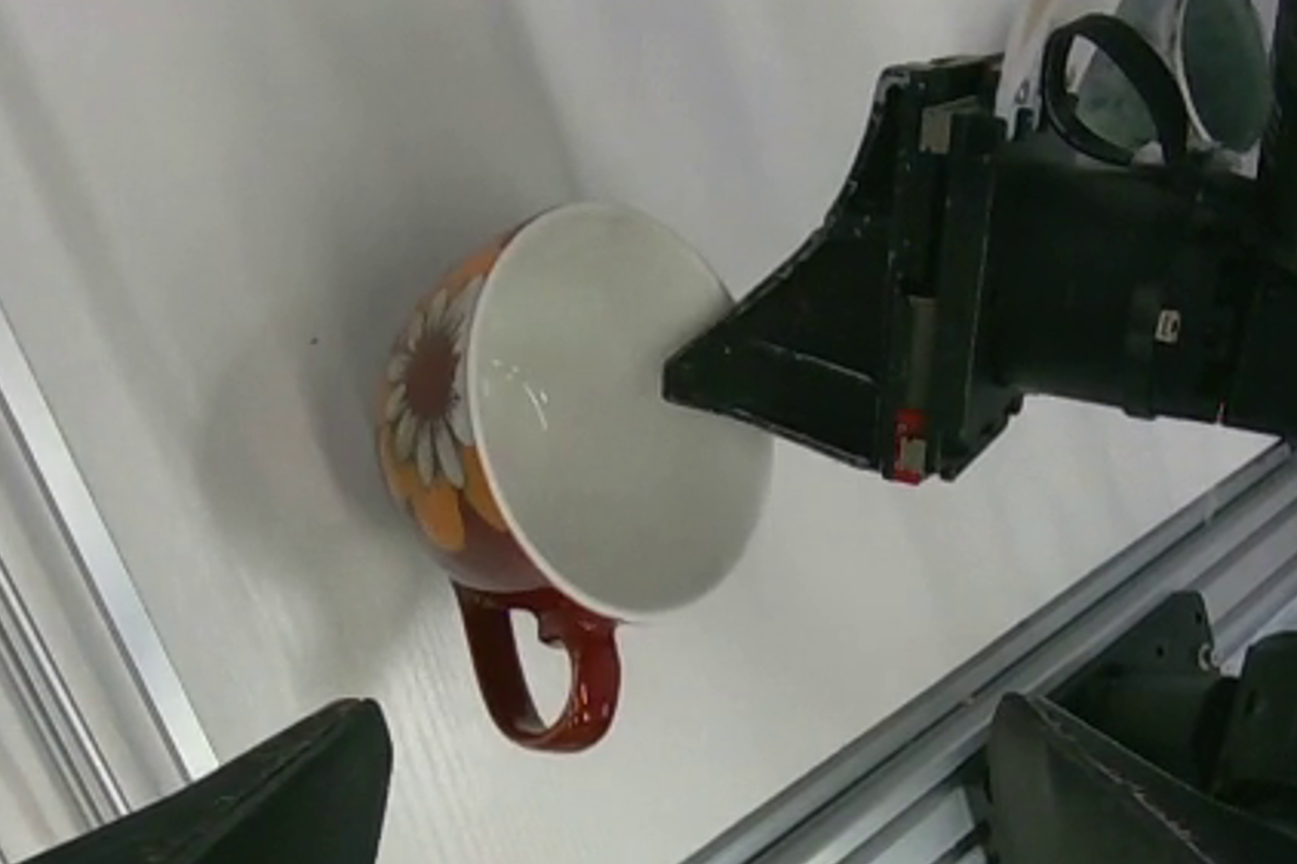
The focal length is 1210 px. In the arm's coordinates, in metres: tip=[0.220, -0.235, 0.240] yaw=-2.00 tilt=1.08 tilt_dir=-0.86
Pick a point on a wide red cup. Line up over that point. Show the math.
Wide red cup: pixel (582, 505)
Going straight down, the gripper lands at: (186, 680)
Gap right in the picture: about 0.097 m
Gap up in the picture: about 0.050 m
Picture right, in the arm's axes = (cos(yaw), sin(yaw)) = (cos(-2.00), sin(-2.00)) = (-0.416, -0.909)
Picture up, in the arm's axes = (-sin(yaw), cos(yaw)) = (0.909, -0.416)
Move = gap right * picture right + gap up * picture up = 0.097 * (-0.416, -0.909) + 0.050 * (0.909, -0.416) = (0.005, -0.109) m
Goal = tip + move = (0.220, -0.235) + (0.005, -0.109) = (0.225, -0.344) m
Distance to move = sqrt(0.005^2 + (-0.109)^2) = 0.109 m
Lined up before the move (within 0.02 m)? 0.109 >= 0.02, so no
